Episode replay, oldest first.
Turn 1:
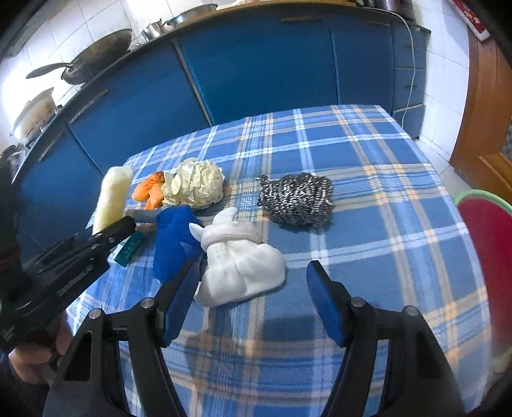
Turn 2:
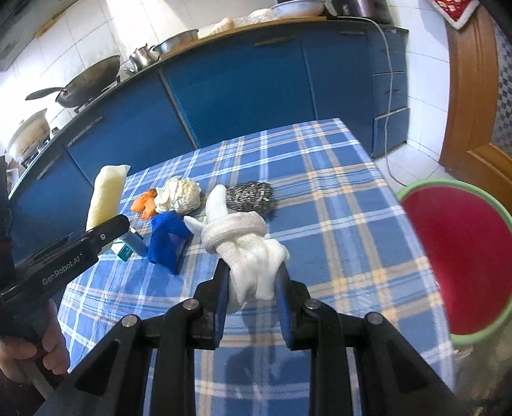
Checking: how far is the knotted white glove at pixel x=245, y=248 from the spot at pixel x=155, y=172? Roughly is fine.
41 cm
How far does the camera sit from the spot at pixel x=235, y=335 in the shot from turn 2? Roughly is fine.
15 cm
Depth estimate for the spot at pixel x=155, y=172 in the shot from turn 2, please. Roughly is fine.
44 cm
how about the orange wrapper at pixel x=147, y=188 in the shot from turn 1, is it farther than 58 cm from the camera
no
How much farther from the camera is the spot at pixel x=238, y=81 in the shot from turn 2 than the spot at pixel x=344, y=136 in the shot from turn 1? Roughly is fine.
33 cm
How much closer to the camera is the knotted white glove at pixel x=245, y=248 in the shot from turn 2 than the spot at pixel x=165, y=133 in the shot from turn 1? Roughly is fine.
38 cm
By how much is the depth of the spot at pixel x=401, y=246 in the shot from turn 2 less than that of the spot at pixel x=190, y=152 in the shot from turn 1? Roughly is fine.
15 cm
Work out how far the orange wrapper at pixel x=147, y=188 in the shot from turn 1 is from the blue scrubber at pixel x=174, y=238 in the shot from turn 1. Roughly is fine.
13 cm
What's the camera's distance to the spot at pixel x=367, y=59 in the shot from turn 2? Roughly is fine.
65 cm
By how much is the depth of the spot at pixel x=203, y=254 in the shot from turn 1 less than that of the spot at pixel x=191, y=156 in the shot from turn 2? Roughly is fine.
27 cm
